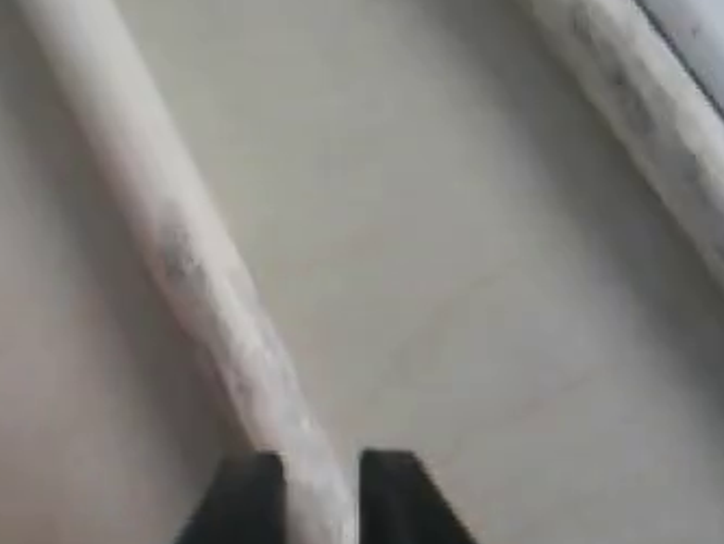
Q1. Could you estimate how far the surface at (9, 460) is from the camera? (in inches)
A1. 6.6 in.

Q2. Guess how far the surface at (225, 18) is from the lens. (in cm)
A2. 16.9 cm.

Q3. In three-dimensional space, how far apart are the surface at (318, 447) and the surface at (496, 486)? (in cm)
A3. 2.8 cm.

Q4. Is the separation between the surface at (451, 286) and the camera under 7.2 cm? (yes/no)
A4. No.

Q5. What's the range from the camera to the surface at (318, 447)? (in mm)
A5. 166 mm.

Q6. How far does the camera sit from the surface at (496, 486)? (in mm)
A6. 166 mm.

